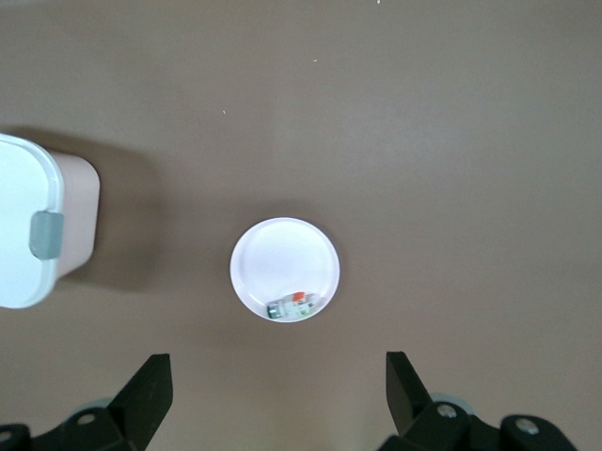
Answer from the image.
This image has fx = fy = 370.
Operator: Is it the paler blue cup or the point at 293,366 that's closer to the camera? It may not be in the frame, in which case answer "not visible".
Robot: not visible
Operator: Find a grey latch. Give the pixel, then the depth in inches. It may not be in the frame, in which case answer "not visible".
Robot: 45,232, 19 inches
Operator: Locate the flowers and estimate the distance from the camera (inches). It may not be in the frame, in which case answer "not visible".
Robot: not visible
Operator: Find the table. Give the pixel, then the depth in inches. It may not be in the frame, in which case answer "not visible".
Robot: 279,396, 27 inches
